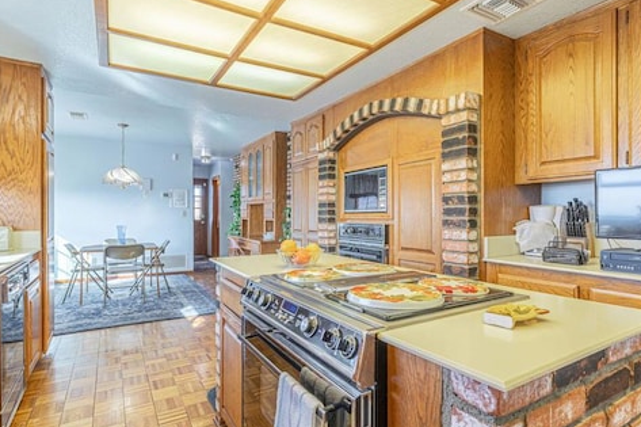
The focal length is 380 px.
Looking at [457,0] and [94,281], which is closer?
[457,0]

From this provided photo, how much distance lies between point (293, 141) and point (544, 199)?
2.93 metres

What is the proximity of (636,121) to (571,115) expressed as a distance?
1.08 feet

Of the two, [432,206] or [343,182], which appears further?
[343,182]

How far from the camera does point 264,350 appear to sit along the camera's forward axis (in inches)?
56.8

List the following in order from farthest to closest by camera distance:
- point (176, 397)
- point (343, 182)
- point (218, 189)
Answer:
point (218, 189) → point (343, 182) → point (176, 397)

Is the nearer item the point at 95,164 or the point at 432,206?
the point at 432,206

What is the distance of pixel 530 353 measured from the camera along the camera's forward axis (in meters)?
0.76

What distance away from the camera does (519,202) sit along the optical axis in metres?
2.51

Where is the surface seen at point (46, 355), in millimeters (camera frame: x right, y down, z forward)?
(-2212, 1154, 3190)

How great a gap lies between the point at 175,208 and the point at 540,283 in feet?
21.5

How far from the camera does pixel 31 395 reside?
99.8 inches

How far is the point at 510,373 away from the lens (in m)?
0.66

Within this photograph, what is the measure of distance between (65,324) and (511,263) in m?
4.23

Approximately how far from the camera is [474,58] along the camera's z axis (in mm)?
2358

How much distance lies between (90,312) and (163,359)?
6.35ft

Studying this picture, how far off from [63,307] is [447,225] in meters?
4.62

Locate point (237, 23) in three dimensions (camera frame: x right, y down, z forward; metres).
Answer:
(-0.46, -1.07, 2.18)

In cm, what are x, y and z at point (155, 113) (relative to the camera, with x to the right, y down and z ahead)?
(-194, -118, 459)

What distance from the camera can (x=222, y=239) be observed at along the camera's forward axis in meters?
8.66

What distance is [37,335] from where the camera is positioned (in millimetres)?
2804

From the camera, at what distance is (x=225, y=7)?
78.7 inches

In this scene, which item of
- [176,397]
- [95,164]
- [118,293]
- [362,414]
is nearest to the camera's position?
[362,414]
